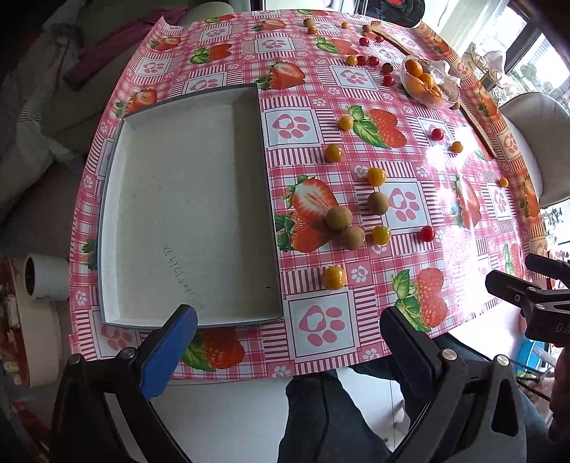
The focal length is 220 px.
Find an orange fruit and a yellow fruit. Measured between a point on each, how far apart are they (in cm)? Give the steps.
Orange fruit: at (426, 77), depth ~ 26.3 cm
Yellow fruit: at (333, 275), depth ~ 20.6 cm
Gap in the image plane ~ 40.9 cm
Depth gap = 26.3 - 20.6 = 5.7 cm
Straight-line distance = sqrt(gap in the image plane**2 + depth gap**2) = sqrt(40.9**2 + 5.7**2) = 41.3 cm
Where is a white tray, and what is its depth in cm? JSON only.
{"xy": [187, 214], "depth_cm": 22.8}
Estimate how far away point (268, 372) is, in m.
0.199
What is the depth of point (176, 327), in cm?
8.5
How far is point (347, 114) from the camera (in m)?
0.266
